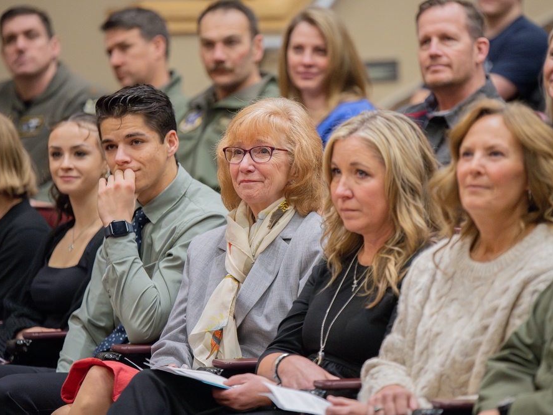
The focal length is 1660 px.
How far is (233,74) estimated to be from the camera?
27.4ft

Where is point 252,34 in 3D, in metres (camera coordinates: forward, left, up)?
(8.63, 0.13, 0.90)

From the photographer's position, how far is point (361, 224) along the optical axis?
14.1 feet

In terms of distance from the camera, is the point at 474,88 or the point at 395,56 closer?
the point at 474,88

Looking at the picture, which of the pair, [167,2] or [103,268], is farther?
[167,2]

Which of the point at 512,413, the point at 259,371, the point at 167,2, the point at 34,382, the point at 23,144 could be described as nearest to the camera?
the point at 512,413

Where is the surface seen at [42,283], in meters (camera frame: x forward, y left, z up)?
(6.29, 0.89, -0.29)

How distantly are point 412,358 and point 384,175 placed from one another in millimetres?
590

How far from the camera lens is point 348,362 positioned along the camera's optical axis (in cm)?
424

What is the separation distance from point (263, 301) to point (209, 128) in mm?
3391

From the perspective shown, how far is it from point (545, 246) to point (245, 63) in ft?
16.4

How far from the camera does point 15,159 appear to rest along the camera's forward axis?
7431 millimetres

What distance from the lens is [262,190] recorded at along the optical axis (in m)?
5.01

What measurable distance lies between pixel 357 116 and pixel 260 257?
28.5 inches

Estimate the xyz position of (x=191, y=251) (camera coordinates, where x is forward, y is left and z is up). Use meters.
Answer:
(5.38, 0.28, -0.14)

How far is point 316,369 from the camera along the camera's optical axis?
420 cm

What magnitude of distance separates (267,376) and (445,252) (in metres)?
0.71

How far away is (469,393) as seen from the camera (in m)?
3.57

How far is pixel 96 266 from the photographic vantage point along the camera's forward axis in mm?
5825

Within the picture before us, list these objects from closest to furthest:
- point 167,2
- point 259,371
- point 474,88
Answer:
point 259,371 → point 474,88 → point 167,2

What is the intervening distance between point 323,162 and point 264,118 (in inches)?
21.9

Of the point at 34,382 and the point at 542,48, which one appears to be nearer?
the point at 34,382

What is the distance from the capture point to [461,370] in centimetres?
360
